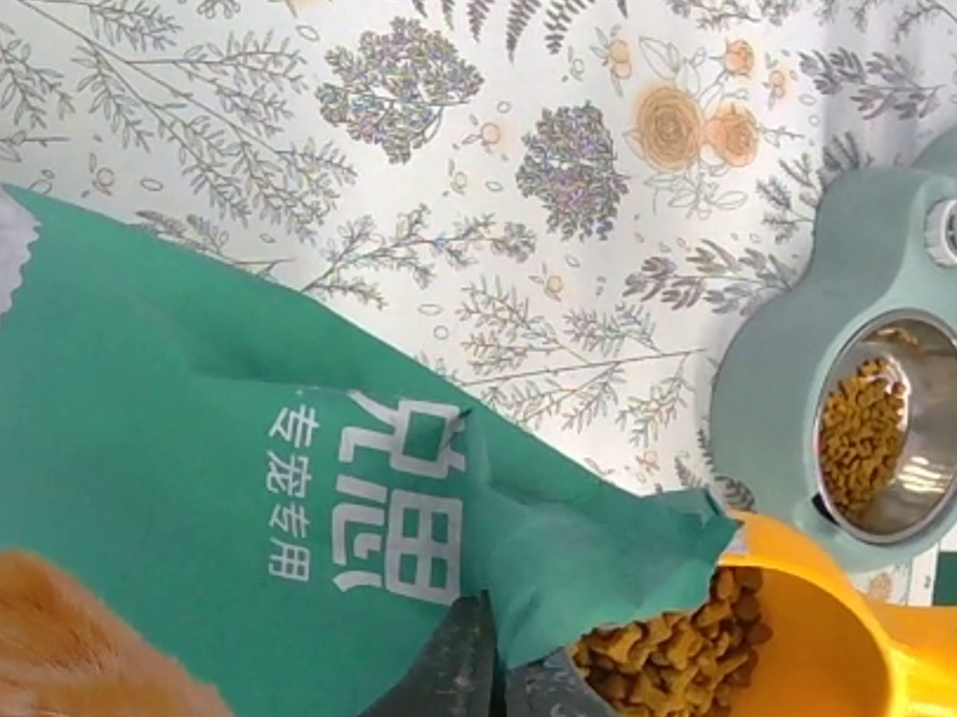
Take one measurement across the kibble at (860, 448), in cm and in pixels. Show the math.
Actual size ≈ 8.1 cm
Endpoints: (860, 369), (860, 522)
Size in the image = 522 - 369 = 153 px
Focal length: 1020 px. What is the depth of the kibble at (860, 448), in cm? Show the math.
Depth = focal length * actual size / size in the image = 1020 * 8.1 / 153 = 54.0 cm
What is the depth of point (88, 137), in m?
0.37
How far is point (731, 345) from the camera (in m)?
0.52
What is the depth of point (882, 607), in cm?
20.5
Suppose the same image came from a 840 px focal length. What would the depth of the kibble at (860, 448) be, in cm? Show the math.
Depth = focal length * actual size / size in the image = 840 * 8.1 / 153 = 44.5 cm
